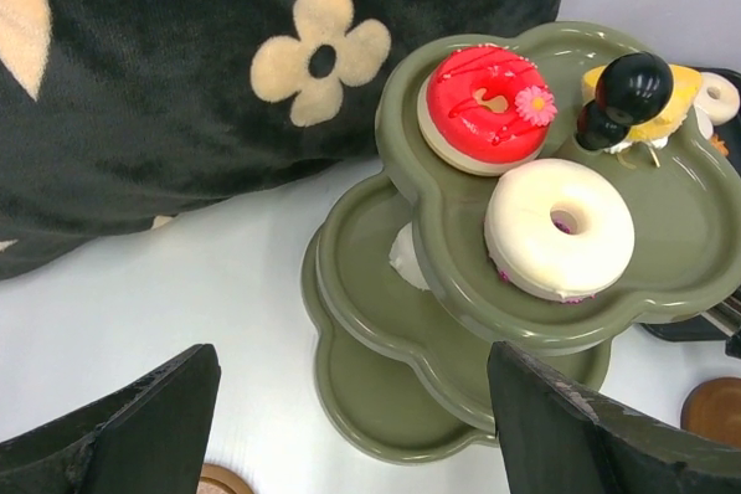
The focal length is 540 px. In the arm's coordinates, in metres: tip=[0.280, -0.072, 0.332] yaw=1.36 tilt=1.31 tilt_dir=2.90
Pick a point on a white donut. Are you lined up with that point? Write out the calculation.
White donut: pixel (561, 266)
Where the gripper would land if it went straight down: (312, 471)
Error right in the picture ≈ 0.096 m
Error up in the picture ≈ 0.058 m
Picture right, in the arm's axes = (cos(yaw), sin(yaw)) = (cos(1.36), sin(1.36)) = (0.209, 0.978)
Picture up, in the arm's axes = (-sin(yaw), cos(yaw)) = (-0.978, 0.209)
Move = error right × picture right + error up × picture up = 0.096 × (0.209, 0.978) + 0.058 × (-0.978, 0.209) = (-0.037, 0.106) m
Goal = tip + move = (0.280, -0.072) + (-0.037, 0.106) = (0.243, 0.034) m
Distance to move = √((-0.037)² + 0.106²) = 0.112 m
Lined up (within 0.02 m)? 0.112 ≥ 0.02, so no
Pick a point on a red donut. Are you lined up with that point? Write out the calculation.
Red donut: pixel (484, 102)
Where the gripper would land if it went straight down: (312, 471)
Error right in the picture ≈ 0.074 m
Error up in the picture ≈ 0.153 m
Picture right, in the arm's axes = (cos(yaw), sin(yaw)) = (cos(1.36), sin(1.36)) = (0.209, 0.978)
Picture up, in the arm's axes = (-sin(yaw), cos(yaw)) = (-0.978, 0.209)
Move = error right × picture right + error up × picture up = 0.074 × (0.209, 0.978) + 0.153 × (-0.978, 0.209) = (-0.134, 0.104) m
Goal = tip + move = (0.280, -0.072) + (-0.134, 0.104) = (0.146, 0.032) m
Distance to move = √((-0.134)² + 0.104²) = 0.170 m
Lined up (within 0.02 m)? 0.170 ≥ 0.02, so no
